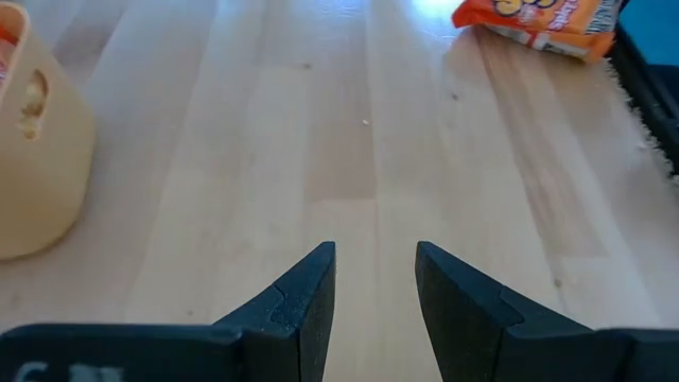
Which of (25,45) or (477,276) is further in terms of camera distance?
(25,45)

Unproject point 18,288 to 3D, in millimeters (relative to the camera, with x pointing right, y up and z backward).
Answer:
(-186, -54, -195)

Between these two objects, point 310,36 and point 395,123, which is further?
point 310,36

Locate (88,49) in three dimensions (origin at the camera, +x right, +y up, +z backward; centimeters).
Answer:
(-22.7, 13.0, -30.4)

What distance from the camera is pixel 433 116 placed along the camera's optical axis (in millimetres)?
249

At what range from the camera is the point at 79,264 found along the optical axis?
20.1cm

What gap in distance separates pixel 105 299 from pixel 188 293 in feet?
0.15

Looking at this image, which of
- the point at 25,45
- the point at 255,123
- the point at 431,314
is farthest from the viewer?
the point at 255,123

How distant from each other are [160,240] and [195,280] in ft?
0.12

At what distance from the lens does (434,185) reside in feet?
0.72

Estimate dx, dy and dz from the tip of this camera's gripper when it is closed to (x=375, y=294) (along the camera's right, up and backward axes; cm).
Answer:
(0.8, -3.5, -7.6)

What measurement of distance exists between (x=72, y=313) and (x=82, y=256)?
34 mm

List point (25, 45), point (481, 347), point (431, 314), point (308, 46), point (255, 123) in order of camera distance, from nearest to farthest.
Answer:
point (481, 347), point (431, 314), point (25, 45), point (255, 123), point (308, 46)

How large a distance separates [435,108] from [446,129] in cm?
2.1

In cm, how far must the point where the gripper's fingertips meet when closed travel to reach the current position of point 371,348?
8.6

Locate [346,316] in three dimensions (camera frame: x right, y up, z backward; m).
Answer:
(0.002, -0.064, -0.181)

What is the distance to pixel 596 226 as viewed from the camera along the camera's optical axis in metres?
0.20

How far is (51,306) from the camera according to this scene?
0.19 m

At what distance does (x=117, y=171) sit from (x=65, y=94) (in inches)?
2.14

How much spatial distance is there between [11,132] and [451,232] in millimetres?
234

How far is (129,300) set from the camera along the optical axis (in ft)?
0.62

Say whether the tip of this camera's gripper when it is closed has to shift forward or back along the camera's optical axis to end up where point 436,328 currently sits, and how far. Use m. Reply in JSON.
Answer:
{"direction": "back", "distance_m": 0.022}

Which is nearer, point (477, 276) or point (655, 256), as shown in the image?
point (477, 276)

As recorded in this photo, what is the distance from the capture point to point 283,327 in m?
0.06

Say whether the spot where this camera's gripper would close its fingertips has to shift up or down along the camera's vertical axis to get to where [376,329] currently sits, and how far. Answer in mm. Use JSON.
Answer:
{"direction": "down", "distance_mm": 51}

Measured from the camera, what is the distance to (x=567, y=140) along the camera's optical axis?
0.765 ft

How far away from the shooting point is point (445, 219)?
8.14 inches
